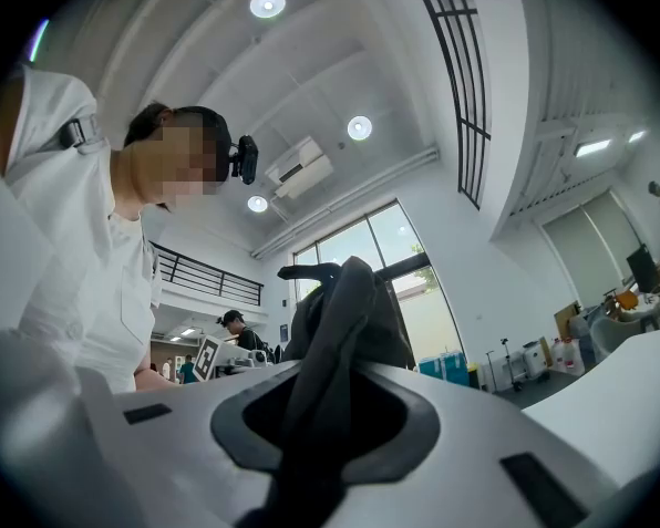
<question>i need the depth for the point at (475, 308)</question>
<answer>~208.8cm</answer>
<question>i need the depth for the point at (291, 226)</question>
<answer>~435.5cm</answer>
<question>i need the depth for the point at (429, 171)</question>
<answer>~337.0cm</answer>
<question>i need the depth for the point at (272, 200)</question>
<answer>~415.8cm</answer>
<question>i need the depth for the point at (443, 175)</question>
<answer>~312.3cm</answer>
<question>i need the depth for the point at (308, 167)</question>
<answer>~348.7cm</answer>
